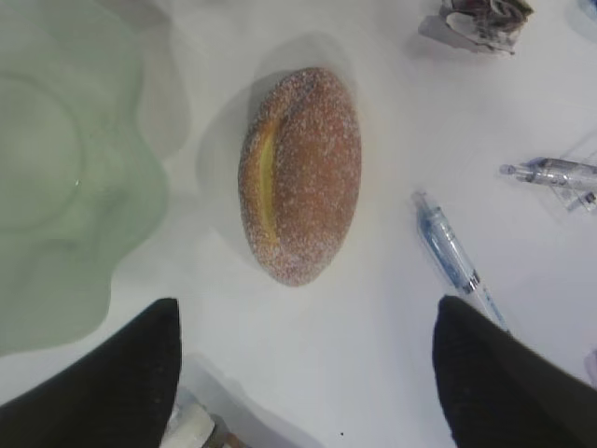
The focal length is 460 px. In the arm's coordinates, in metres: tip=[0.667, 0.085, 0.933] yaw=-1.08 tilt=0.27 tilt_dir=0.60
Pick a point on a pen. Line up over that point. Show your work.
Pen: pixel (434, 226)
Where the gripper would land: (310, 252)
Offset right in the image ≈ 0.072 m
Offset up in the image ≈ 0.008 m
Image right, in the arm's axes = (cos(yaw), sin(yaw)) = (cos(-1.08), sin(-1.08)) = (0.471, -0.882)
Image up, in the arm's axes = (-sin(yaw), cos(yaw)) = (0.882, 0.471)
Move = offset right × image right + offset up × image up = 0.072 × (0.471, -0.882) + 0.008 × (0.882, 0.471) = (0.041, -0.060) m
Target = tip + move = (0.667, 0.085) + (0.041, -0.060) = (0.708, 0.025) m
Length of the move = √(0.041² + (-0.060)²) = 0.073 m
Lined up before moving (within 0.02 m)? 0.073 ≥ 0.02, so no
